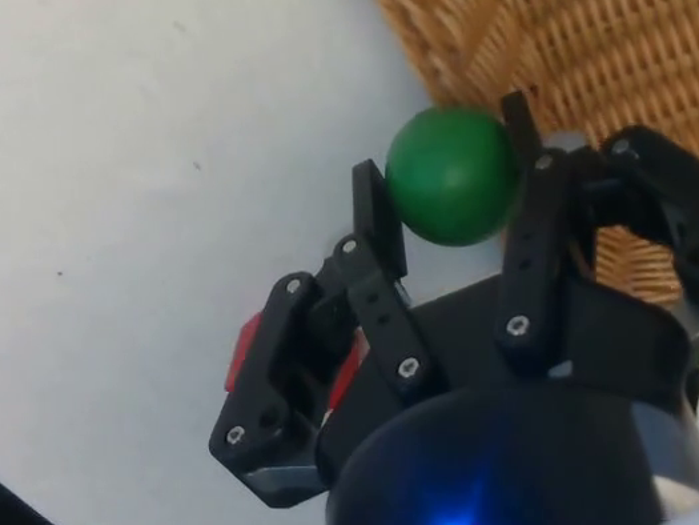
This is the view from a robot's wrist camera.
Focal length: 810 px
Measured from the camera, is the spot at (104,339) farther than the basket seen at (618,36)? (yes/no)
Yes.
